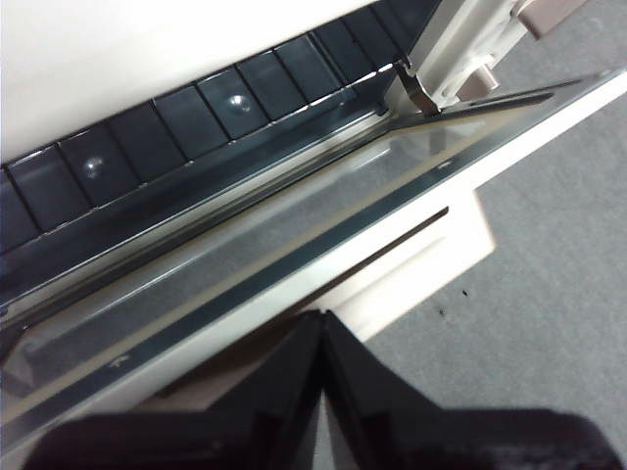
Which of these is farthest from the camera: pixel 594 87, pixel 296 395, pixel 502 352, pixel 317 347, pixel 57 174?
pixel 502 352

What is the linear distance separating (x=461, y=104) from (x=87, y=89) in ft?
0.581

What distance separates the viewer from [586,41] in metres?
0.408

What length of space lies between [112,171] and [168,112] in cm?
4.7

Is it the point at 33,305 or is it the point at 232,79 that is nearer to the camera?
the point at 33,305

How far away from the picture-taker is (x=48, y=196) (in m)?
0.239

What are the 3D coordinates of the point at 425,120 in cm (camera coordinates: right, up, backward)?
(6.3, 6.9, -26.8)

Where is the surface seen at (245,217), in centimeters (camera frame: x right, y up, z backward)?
(-4.6, 1.1, -27.2)

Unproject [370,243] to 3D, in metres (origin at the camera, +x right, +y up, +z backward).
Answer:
(0.015, -0.002, -0.129)

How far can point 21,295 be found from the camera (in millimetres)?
238

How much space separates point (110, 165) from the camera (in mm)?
248

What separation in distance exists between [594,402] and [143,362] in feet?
1.108

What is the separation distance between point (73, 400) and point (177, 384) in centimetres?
2.8

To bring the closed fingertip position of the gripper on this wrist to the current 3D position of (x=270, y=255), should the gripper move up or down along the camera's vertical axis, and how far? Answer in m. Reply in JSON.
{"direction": "up", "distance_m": 0.024}

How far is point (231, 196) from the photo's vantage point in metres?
0.268

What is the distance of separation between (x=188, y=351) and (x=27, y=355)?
169 mm

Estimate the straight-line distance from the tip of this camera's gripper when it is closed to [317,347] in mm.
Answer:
15

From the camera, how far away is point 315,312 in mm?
129

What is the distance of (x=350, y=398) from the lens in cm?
8.3

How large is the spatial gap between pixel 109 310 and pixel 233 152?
0.374 feet

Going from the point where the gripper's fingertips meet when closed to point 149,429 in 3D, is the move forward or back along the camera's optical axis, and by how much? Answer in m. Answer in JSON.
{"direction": "back", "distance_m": 0.068}

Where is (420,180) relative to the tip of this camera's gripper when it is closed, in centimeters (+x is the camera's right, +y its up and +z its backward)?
(3.0, 4.7, -1.7)

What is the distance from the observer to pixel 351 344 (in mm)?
106

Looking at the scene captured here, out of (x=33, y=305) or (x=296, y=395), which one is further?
(x=33, y=305)

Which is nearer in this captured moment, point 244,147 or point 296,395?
point 296,395

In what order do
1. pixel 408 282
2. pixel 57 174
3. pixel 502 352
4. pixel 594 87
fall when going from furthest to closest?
1. pixel 502 352
2. pixel 57 174
3. pixel 408 282
4. pixel 594 87

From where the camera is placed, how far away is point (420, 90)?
0.242m
